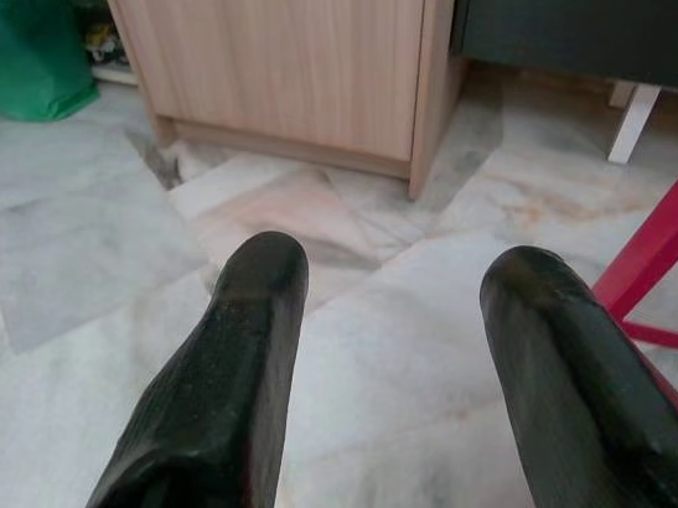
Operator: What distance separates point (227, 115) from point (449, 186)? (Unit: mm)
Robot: About 470 mm
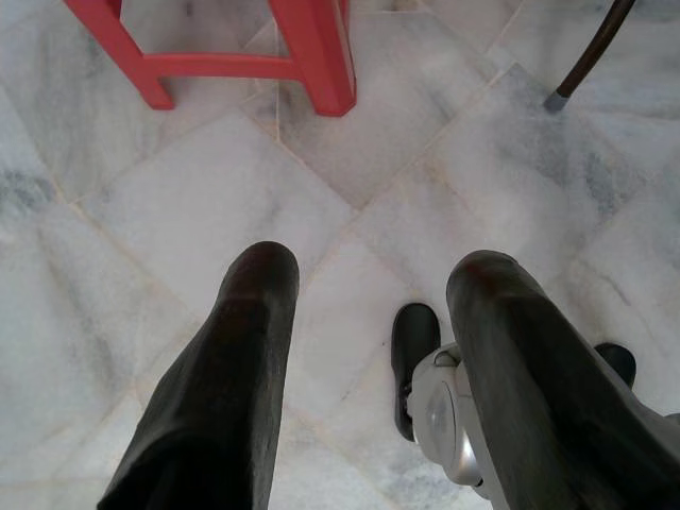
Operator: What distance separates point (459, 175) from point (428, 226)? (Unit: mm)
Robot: About 93 mm
